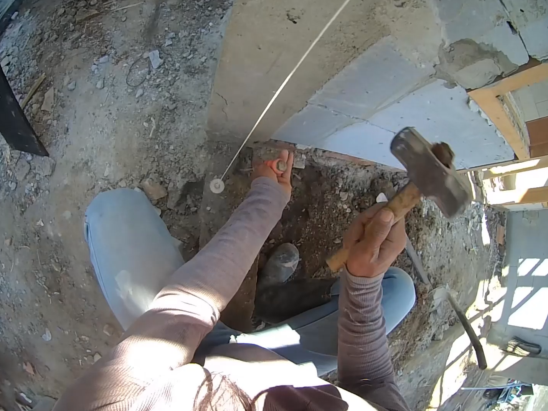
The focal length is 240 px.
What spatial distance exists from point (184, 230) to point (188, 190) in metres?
0.12

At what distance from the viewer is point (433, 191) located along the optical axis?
0.20 m

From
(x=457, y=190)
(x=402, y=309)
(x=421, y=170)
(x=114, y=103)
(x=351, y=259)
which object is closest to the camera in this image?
(x=457, y=190)

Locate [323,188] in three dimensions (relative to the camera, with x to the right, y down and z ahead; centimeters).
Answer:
(15.4, -5.2, 73.1)

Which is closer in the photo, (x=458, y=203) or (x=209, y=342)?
(x=458, y=203)

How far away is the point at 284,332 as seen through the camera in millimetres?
483

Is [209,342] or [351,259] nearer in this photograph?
[351,259]

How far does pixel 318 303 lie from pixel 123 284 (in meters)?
0.42

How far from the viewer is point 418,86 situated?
0.25m

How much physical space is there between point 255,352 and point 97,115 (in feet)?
2.66

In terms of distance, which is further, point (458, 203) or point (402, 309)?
point (402, 309)

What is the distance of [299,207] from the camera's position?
765 millimetres

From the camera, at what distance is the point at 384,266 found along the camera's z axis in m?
0.28

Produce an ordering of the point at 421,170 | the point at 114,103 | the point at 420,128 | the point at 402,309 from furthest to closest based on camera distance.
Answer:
the point at 114,103 → the point at 402,309 → the point at 420,128 → the point at 421,170

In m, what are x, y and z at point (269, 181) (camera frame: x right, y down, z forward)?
(-0.008, -0.046, 0.462)

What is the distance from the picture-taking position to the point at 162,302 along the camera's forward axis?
313mm

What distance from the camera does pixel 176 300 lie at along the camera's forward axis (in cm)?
31.7

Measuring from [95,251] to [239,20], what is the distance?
371 millimetres

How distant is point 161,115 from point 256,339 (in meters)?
0.67

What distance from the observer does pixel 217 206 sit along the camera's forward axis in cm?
56.7

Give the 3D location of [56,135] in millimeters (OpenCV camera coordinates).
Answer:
(-758, -244, 534)

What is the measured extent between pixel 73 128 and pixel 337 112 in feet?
2.65

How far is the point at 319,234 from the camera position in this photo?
2.411 ft
